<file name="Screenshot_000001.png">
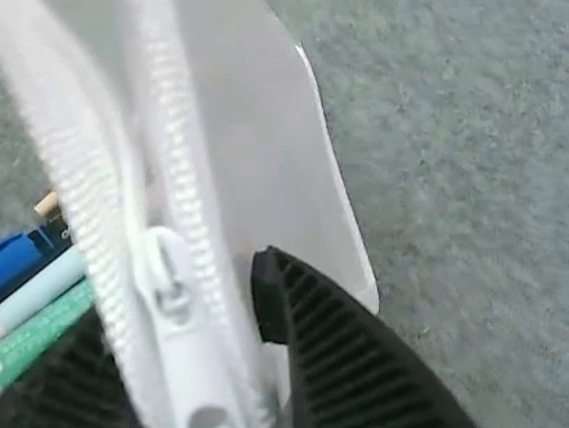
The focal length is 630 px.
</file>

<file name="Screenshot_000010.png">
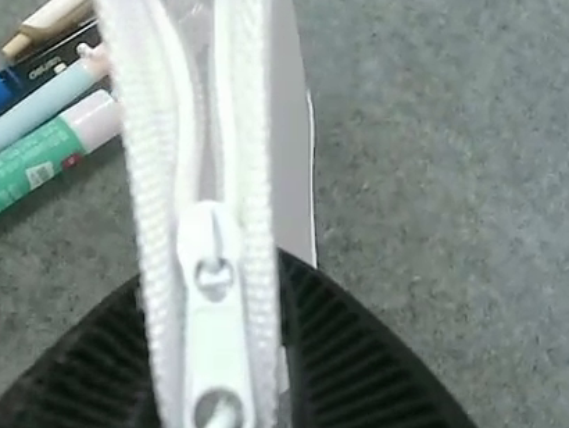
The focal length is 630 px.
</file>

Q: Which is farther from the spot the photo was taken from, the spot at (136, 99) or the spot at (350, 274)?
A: Farther: the spot at (350, 274)
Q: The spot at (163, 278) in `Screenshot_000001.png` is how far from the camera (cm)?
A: It's 9.5 cm away.
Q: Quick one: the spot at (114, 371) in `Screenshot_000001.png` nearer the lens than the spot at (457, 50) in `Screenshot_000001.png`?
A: yes
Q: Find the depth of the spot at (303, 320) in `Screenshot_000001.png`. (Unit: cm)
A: 10.9 cm or so.
